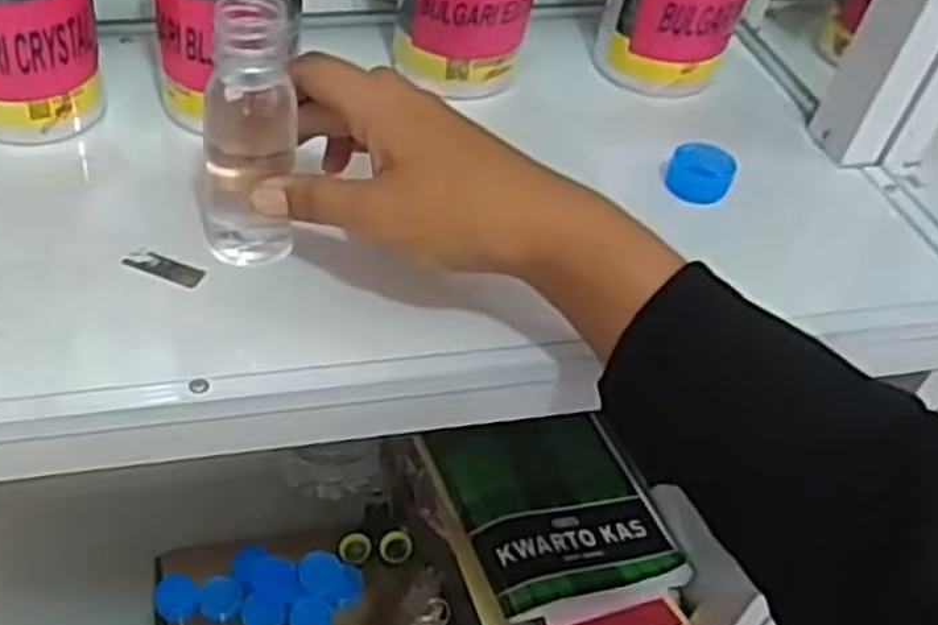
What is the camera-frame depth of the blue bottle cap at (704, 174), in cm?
50.3
